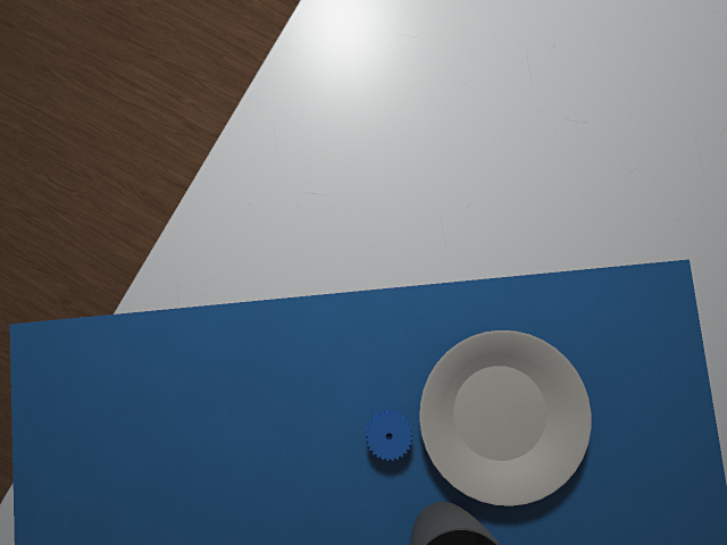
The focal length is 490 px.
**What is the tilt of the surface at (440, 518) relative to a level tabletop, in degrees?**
84

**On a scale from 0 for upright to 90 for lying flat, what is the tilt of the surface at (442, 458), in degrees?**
59

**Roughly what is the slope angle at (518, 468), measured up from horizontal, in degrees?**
27

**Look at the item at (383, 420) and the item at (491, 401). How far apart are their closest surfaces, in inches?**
0.3

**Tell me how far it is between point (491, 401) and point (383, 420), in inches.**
4.2

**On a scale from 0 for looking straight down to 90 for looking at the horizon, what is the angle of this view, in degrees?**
6

